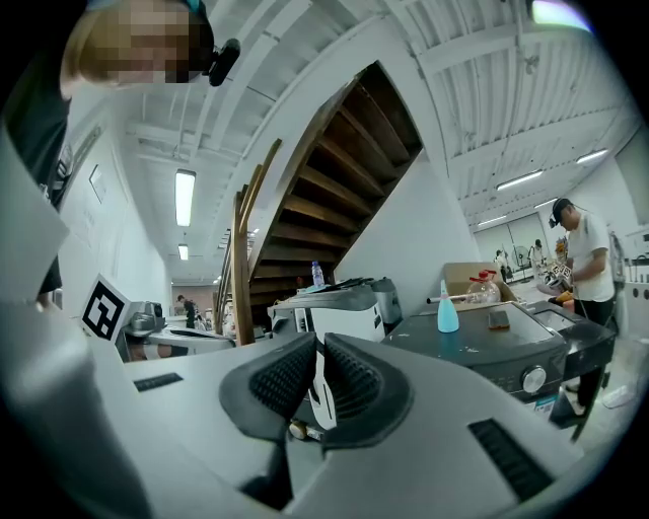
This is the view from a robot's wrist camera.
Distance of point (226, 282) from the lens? About 1.97 meters.
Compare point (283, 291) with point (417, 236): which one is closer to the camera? Point (417, 236).
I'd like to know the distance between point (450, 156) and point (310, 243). About 2.31 meters.
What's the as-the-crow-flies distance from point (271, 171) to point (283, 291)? About 1.50 meters.
